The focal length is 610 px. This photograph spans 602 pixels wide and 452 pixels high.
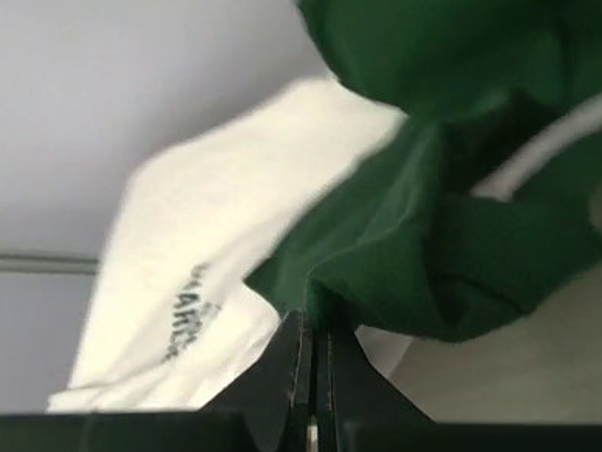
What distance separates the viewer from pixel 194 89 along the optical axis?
612mm

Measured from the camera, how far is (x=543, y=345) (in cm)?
39.4

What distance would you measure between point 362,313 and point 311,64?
497mm

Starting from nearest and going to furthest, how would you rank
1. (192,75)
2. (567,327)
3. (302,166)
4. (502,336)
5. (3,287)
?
1. (567,327)
2. (502,336)
3. (302,166)
4. (192,75)
5. (3,287)

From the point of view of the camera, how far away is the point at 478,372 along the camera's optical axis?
1.420 feet

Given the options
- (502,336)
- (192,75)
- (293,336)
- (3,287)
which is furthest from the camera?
(3,287)

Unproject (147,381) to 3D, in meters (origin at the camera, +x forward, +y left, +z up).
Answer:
(0.513, 0.129, -0.132)

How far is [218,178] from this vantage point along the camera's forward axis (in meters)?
0.560

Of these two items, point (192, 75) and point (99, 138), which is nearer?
point (192, 75)

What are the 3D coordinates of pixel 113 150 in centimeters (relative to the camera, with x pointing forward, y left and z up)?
(69.7, 21.1, 8.4)

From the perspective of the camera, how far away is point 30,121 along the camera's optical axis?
0.615m

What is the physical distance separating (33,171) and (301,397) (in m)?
0.697

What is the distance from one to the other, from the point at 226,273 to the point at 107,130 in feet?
0.814

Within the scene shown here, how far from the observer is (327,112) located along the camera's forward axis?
494 millimetres

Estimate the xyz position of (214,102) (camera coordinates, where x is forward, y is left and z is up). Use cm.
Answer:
(64.2, 9.0, 12.8)

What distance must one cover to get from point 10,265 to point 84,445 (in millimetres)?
989

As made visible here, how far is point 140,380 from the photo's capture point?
20.52 inches

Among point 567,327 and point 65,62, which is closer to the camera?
point 567,327

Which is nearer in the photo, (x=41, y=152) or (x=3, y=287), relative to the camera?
(x=41, y=152)

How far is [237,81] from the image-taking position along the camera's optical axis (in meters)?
0.613

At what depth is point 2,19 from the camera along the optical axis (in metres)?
0.478

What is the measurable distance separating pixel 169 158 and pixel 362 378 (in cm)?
54.4

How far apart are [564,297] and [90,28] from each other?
0.417m
